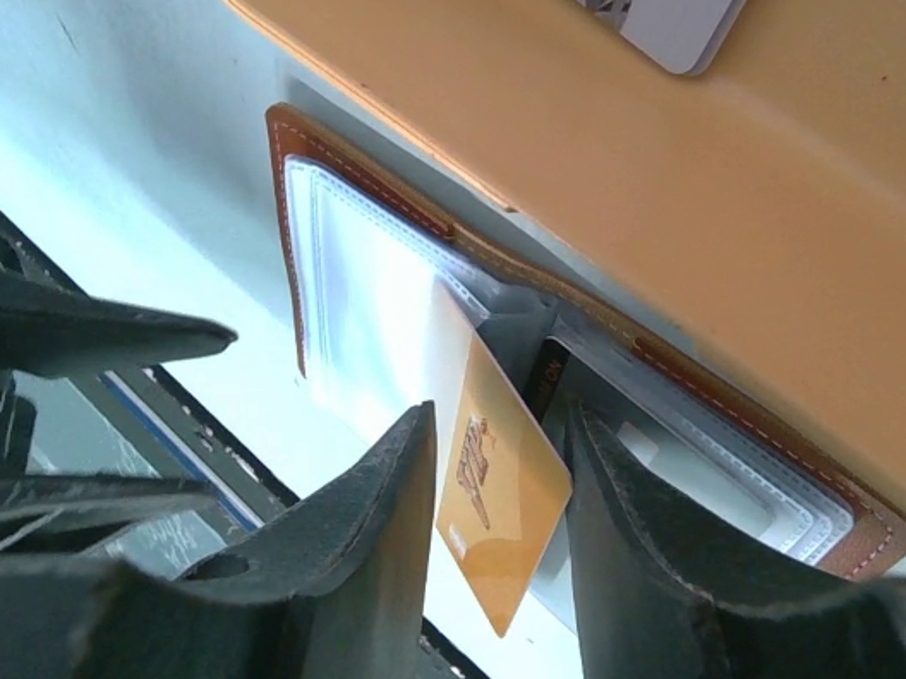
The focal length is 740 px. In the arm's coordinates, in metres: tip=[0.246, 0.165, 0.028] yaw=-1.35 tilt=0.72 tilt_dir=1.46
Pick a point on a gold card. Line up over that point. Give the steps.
Gold card: pixel (508, 480)
Going straight down, the gripper lands at: (502, 417)
Offset right in the image ~ 0.004 m
Offset up in the image ~ -0.016 m
Image right, in the arm's axes = (cos(yaw), sin(yaw)) = (cos(-1.35), sin(-1.35)) = (0.219, -0.976)
Image up, in the arm's axes = (-sin(yaw), cos(yaw)) = (0.976, 0.219)
Move = offset right * image right + offset up * image up = 0.004 * (0.219, -0.976) + (-0.016) * (0.976, 0.219) = (-0.015, -0.007) m
Target = tip + move = (0.246, 0.165) + (-0.015, -0.007) = (0.231, 0.158) m
Distance to move = sqrt((-0.015)**2 + (-0.007)**2) = 0.017 m
Lined up before the move (within 0.02 m)? 0.017 < 0.02, so yes
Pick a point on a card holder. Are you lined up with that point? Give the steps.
Card holder: pixel (508, 292)
Going straight down, the gripper lands at: (502, 417)
Offset right in the image ~ -0.008 m
Offset up in the image ~ 0.021 m
Image right, in the arm's axes = (cos(yaw), sin(yaw)) = (cos(-1.35), sin(-1.35)) = (0.219, -0.976)
Image up, in the arm's axes = (-sin(yaw), cos(yaw)) = (0.976, 0.219)
Move = offset right * image right + offset up * image up = -0.008 * (0.219, -0.976) + 0.021 * (0.976, 0.219) = (0.019, 0.012) m
Target = tip + move = (0.246, 0.165) + (0.019, 0.012) = (0.265, 0.177) m
Distance to move = sqrt(0.019**2 + 0.012**2) = 0.022 m
Lined up (within 0.02 m)? 0.022 >= 0.02, so no
